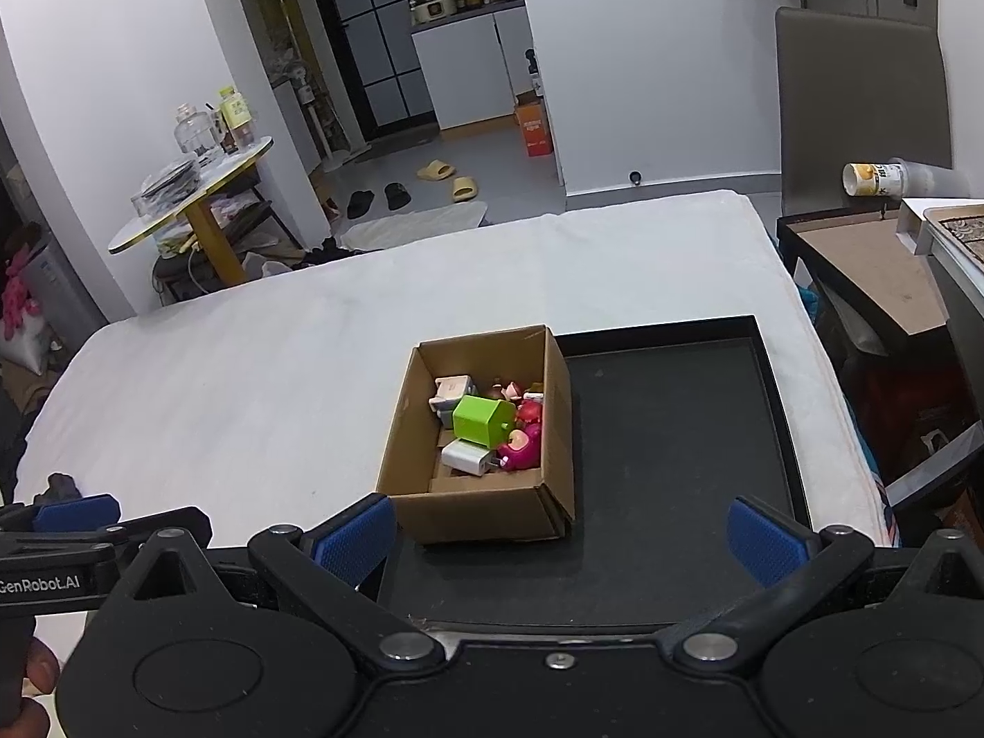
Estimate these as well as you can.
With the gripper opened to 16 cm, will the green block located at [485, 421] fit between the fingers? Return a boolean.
true
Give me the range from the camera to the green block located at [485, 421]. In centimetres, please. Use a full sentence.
The green block located at [485, 421] is at a depth of 50 cm.
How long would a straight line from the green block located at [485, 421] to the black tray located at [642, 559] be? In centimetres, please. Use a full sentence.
The black tray located at [642, 559] lies at a distance from the green block located at [485, 421] of about 20 cm.
